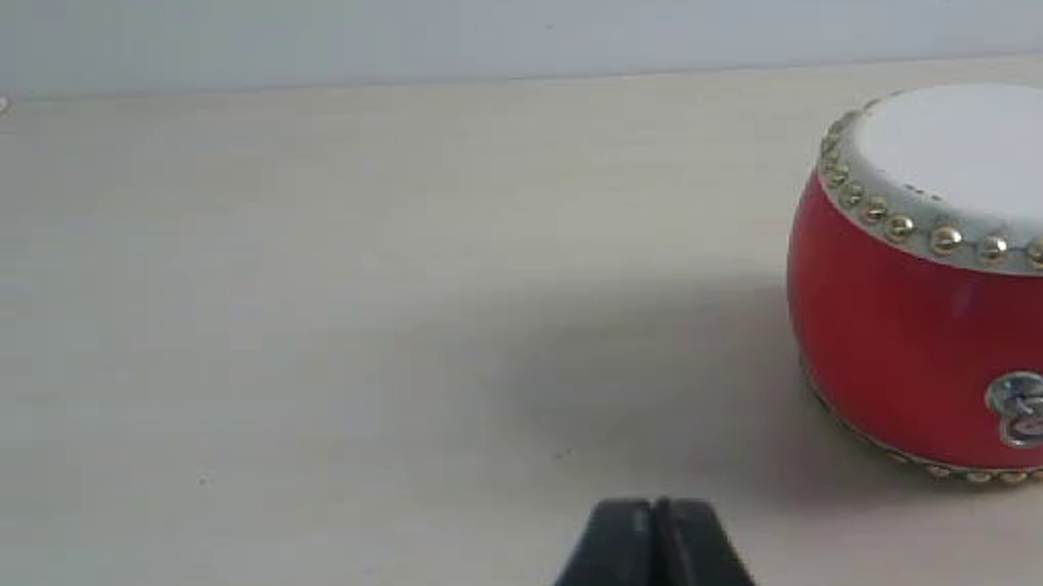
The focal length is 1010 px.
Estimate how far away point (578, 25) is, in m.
0.619
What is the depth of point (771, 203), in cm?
51.0
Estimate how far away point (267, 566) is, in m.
0.329
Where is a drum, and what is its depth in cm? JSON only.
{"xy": [988, 277], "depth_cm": 29.8}
